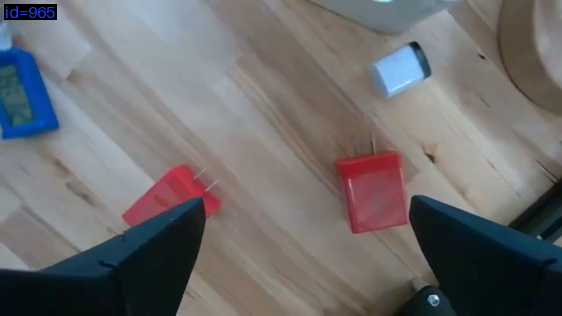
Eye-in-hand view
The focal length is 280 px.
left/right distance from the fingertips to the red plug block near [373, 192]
right: 5.4 centimetres
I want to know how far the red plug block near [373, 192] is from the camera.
about 21.1 centimetres
